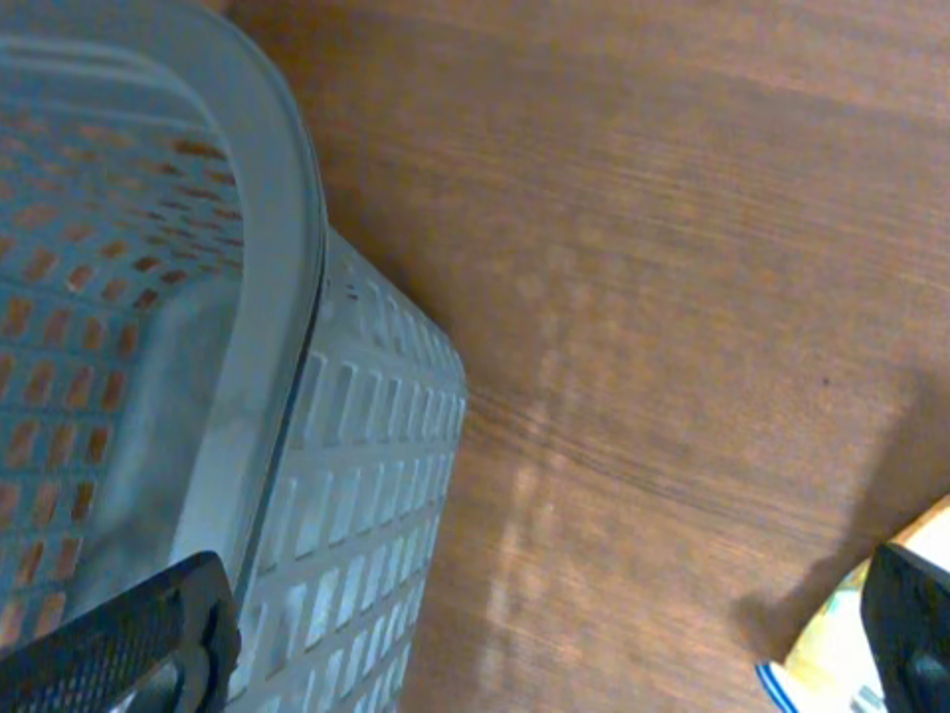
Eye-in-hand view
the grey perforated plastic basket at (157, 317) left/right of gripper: Left.
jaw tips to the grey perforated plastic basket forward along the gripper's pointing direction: 34 centimetres.
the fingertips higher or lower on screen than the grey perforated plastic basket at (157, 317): Lower.
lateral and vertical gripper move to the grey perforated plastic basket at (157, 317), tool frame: Left: 27 centimetres, down: 10 centimetres.
